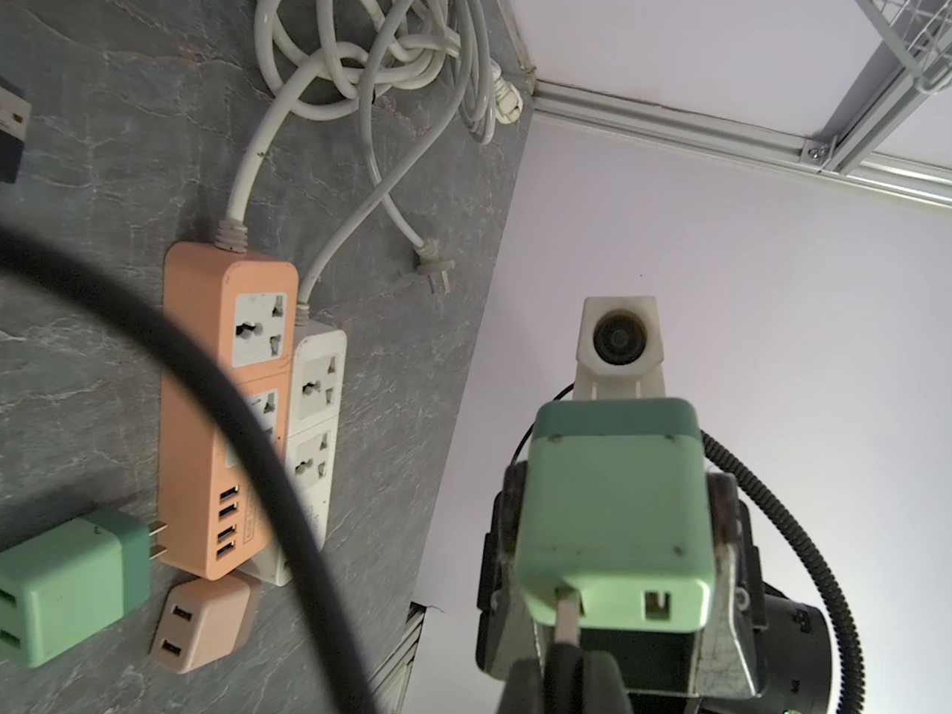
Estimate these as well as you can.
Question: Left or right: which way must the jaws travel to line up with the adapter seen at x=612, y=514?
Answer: Right.

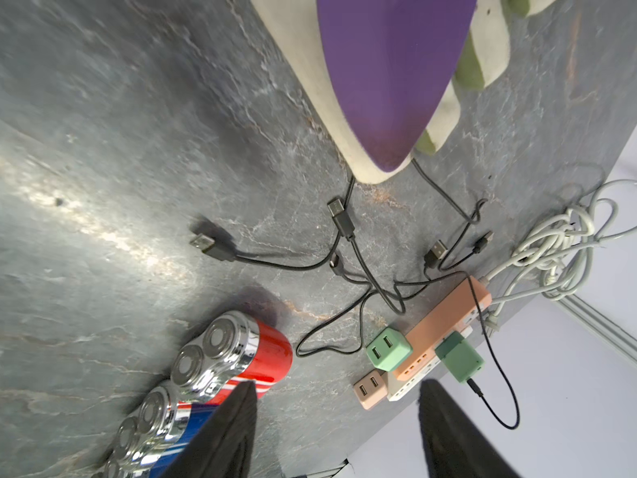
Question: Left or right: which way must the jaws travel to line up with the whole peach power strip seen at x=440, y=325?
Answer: Right.

